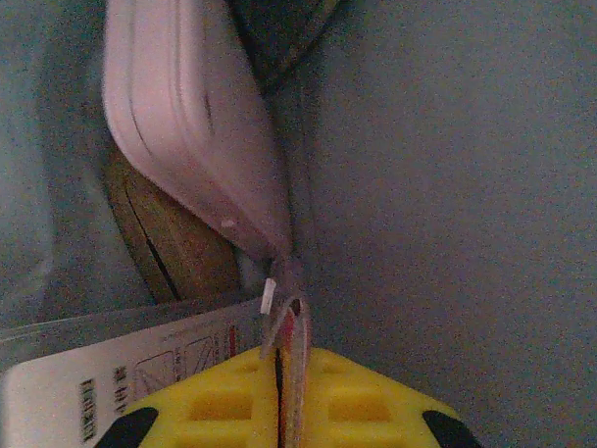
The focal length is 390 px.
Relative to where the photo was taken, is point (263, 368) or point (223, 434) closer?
point (223, 434)

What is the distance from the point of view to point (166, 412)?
6.2 cm

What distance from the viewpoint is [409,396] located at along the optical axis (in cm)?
6.8

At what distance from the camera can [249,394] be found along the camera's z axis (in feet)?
0.23

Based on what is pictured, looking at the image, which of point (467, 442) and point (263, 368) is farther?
point (263, 368)

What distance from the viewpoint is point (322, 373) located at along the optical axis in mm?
78

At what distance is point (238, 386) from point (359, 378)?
23mm

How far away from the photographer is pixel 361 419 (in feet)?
0.24

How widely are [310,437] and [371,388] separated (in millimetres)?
17

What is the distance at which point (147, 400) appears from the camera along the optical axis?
0.07m

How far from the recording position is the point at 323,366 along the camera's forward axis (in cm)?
8.1

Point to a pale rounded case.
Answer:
(185, 117)

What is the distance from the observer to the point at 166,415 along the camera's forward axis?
0.06 metres

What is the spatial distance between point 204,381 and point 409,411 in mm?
37

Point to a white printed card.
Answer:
[97,386]

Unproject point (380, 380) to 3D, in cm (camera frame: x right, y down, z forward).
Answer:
(1.6, 3.0, 7.4)

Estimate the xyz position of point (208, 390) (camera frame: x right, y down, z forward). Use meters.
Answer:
(-0.017, 0.031, 0.070)

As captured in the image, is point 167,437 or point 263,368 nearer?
point 167,437

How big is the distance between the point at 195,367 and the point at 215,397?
0.07m

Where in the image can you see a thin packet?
[290, 327]
